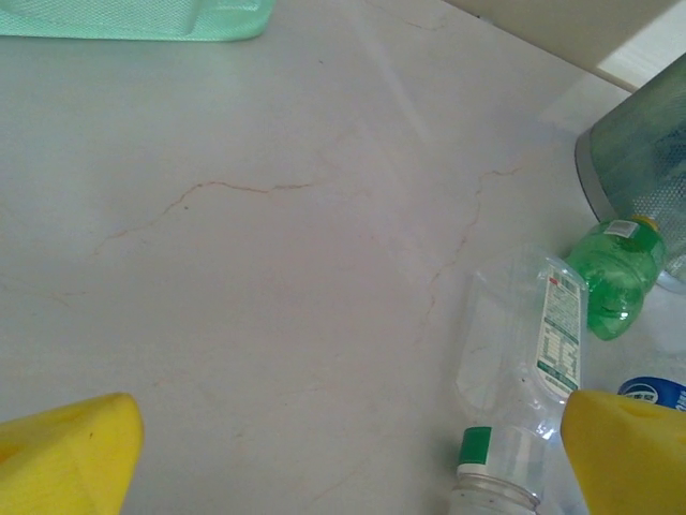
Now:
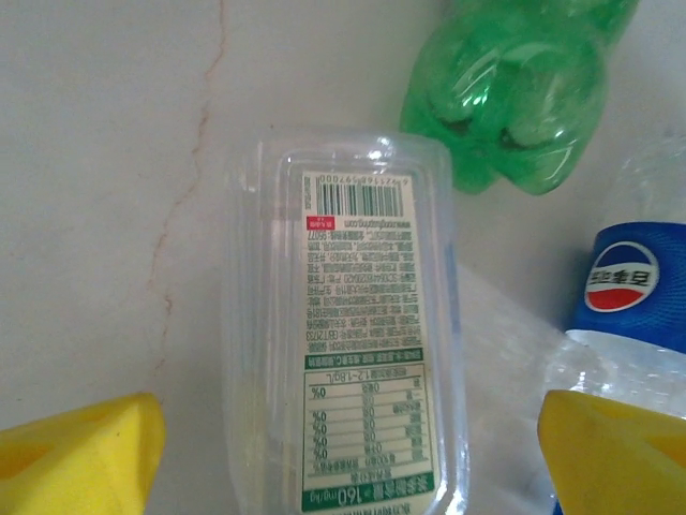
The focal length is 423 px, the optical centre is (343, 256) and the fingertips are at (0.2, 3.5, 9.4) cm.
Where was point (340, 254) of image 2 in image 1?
[558, 294]
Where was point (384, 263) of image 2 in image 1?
[570, 305]
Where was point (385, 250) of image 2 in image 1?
[570, 301]
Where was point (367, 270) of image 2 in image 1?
[564, 304]
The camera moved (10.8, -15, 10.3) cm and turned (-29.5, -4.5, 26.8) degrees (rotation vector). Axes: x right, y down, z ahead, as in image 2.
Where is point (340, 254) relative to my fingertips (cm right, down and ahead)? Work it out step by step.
Same point in image 1: (558, 294)
Lens distortion: small
Without the rotation = (558, 294) rotated by (29.5, 4.5, -26.8) degrees = (577, -72)
Parallax in y = -72 - 254 = -326 px
Pixels from centre = -72 - 256 = -328 px
Depth = (focal length * move down - pixels from centre * move ahead) / parallax = (423 * (-15) - (-328) * 10.3) / (-326) = (-6345 - (-3378.4)) / (-326) = -2966.6 / (-326) = 9.1 cm
Right of the camera = (x - centre x) * depth / focal length = (340 - 343) * 9.1 / 423 = -0.1 cm
Down from the camera = (y - centre y) * depth / focal length = (254 - 256) * 9.1 / 423 = 0.0 cm
From the fingertips = (right, down, depth) - fingertips = (-0.1, 0.0, 9.1) - (0.2, 3.5, 9.4) = (-0.3, -3.5, -0.3) cm
Between the fingers? no
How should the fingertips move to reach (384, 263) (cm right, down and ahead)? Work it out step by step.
Same point in image 1: (570, 305)
Lens distortion: small
Without the rotation = (570, 305) rotated by (29.5, 4.5, -26.8) degrees = (594, -65)
Parallax in y = -65 - 263 = -328 px
Pixels from centre = -65 - 256 = -321 px
Depth = (focal length * move down - pixels from centre * move ahead) / parallax = (423 * (-15) - (-321) * 10.3) / (-328) = (-6345 - (-3306.3)) / (-328) = -3038.7 / (-328) = 9.3 cm
Right of the camera = (x - centre x) * depth / focal length = (384 - 343) * 9.3 / 423 = 0.9 cm
Down from the camera = (y - centre y) * depth / focal length = (263 - 256) * 9.3 / 423 = 0.2 cm
From the fingertips = (right, down, depth) - fingertips = (0.9, 0.2, 9.3) - (0.2, 3.5, 9.4) = (0.7, -3.3, -0.1) cm
Between the fingers? no
